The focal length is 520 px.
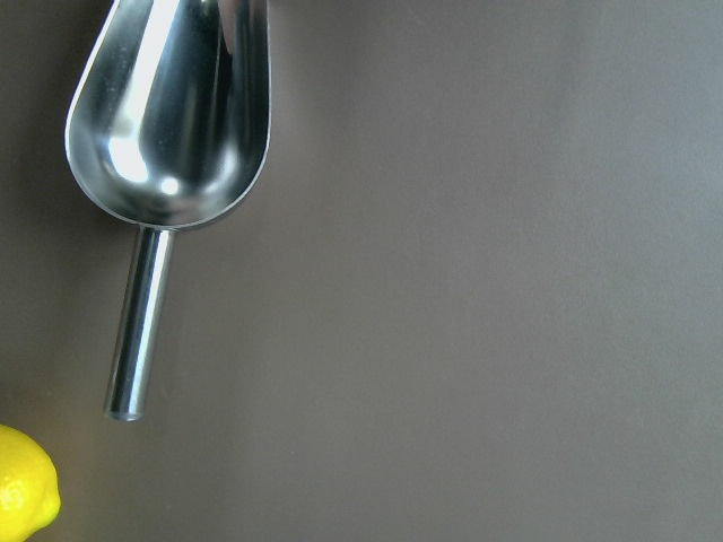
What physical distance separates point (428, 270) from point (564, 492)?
0.169 meters

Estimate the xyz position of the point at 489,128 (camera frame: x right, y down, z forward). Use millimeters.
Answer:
(74, -83, 307)

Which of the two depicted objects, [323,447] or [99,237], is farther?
[323,447]

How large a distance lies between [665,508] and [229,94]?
14.66 inches

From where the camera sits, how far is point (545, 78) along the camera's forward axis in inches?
12.02

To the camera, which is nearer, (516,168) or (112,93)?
(112,93)

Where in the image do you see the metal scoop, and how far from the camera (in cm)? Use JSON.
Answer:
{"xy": [171, 113], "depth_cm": 28.2}

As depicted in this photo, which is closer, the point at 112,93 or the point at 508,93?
the point at 112,93

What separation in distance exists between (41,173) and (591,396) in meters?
0.354

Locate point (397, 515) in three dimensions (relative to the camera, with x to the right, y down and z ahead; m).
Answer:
(0.022, 0.155, 0.329)

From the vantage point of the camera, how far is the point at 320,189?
30.6 centimetres

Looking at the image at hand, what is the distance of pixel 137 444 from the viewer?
1.036ft

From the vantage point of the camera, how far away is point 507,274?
0.316 metres

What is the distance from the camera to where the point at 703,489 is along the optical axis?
338 mm

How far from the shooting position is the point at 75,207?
0.299 metres

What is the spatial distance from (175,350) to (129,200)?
3.76 inches

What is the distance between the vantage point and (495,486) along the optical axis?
0.330m

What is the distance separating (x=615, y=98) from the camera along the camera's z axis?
309 mm
